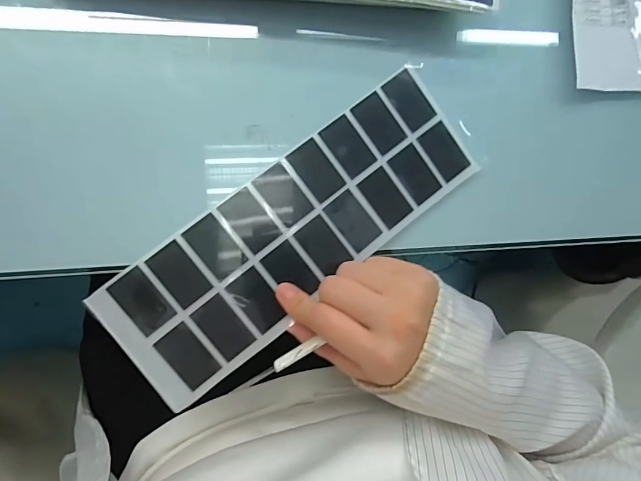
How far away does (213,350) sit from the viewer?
247mm

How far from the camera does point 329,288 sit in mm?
225

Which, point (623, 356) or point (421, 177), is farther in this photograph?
point (623, 356)

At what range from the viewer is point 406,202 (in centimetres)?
27.4

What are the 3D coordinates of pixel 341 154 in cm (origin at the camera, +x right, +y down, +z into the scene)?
(1.5, -6.1, 26.6)

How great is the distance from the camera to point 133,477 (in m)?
0.31

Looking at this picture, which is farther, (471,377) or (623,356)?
(623,356)

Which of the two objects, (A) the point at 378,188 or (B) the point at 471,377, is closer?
(B) the point at 471,377

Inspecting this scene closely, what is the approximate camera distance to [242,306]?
25.1 cm

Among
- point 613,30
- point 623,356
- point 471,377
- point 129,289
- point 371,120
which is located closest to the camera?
point 471,377

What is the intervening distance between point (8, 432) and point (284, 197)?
0.55 metres

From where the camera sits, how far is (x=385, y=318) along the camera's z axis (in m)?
0.21

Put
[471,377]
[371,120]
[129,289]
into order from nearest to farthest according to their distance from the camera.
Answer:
[471,377] < [129,289] < [371,120]

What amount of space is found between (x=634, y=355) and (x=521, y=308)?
0.30m

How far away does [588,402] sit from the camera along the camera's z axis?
0.29 meters

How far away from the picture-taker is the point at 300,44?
0.28 m

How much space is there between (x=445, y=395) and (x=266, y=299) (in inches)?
4.93

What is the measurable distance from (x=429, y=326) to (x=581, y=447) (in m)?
0.18

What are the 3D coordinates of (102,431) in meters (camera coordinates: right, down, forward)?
(-0.193, 0.170, 0.334)

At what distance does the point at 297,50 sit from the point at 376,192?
0.12m

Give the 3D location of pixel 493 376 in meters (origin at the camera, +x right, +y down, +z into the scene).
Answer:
(0.107, 0.084, 0.233)

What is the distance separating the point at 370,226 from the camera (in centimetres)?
26.9

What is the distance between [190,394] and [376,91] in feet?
0.80
